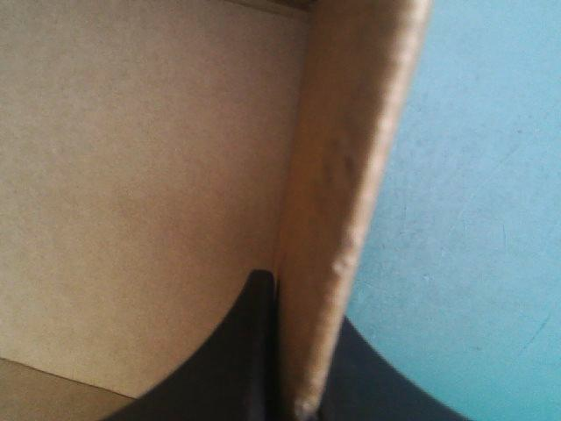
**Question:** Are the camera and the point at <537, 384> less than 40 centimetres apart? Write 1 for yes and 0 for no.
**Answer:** 1

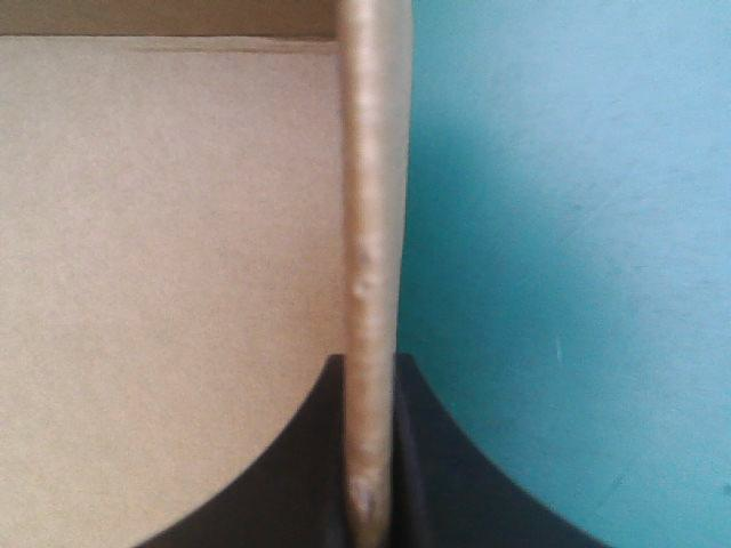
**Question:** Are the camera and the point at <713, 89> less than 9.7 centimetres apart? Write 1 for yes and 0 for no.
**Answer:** 0

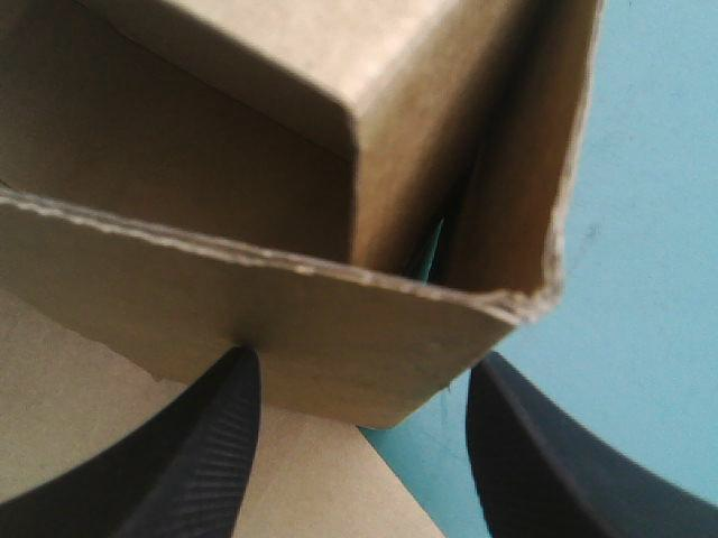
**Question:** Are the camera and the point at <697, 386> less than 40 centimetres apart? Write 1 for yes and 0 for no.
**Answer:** 1

